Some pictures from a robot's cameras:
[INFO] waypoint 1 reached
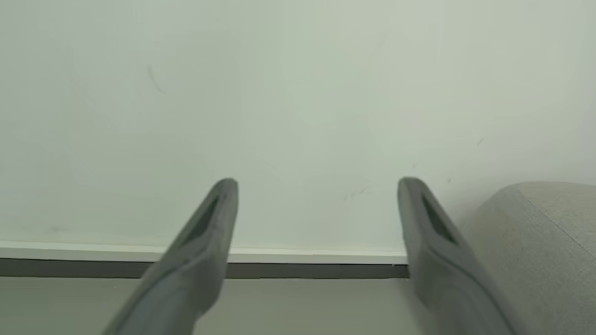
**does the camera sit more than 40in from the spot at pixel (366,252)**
No.

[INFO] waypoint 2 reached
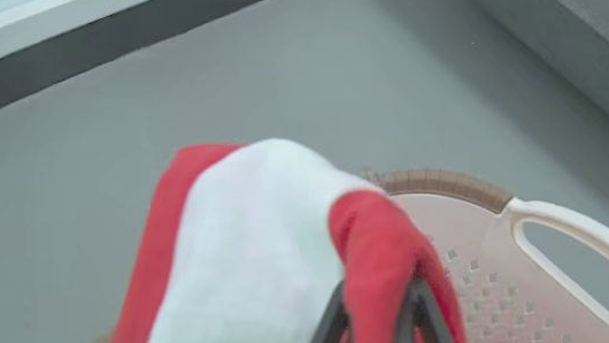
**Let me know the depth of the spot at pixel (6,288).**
14.4in.

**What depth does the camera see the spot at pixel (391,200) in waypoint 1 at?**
29.1in.

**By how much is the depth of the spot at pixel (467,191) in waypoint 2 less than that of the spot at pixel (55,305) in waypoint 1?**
14.1in.

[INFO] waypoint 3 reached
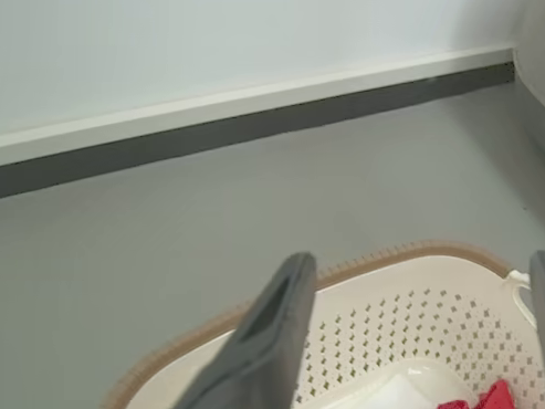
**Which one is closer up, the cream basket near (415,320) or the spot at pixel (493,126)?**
The cream basket near (415,320).

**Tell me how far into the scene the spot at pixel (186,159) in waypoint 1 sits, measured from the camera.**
23.9in.

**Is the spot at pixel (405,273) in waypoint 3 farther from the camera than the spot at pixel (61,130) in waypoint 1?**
No.

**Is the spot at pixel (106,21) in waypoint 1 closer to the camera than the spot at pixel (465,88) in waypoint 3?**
Yes.

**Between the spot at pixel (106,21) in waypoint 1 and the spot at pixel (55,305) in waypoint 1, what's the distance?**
16.4in.

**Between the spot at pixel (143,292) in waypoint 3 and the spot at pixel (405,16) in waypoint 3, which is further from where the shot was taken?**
The spot at pixel (405,16) in waypoint 3.

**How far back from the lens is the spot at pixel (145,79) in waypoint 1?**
21.2in.

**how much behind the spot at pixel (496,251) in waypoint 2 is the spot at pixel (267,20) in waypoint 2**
11.6in.

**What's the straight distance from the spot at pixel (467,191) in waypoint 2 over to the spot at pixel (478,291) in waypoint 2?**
2.2in.

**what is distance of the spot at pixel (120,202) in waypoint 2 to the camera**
16.3in.

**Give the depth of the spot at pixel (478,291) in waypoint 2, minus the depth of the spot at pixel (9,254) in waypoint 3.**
-11.0in.

